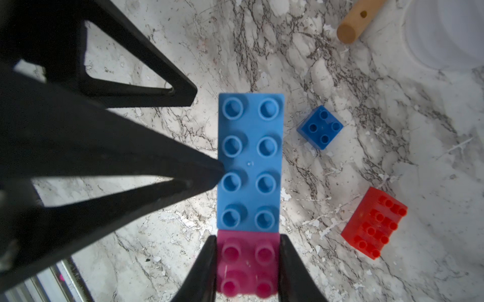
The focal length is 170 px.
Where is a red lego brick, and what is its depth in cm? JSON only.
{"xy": [373, 221], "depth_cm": 17.8}
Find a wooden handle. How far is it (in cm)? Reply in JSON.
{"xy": [363, 10], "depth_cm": 16.1}
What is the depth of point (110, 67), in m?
0.199
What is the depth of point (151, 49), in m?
0.086
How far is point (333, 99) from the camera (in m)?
0.192
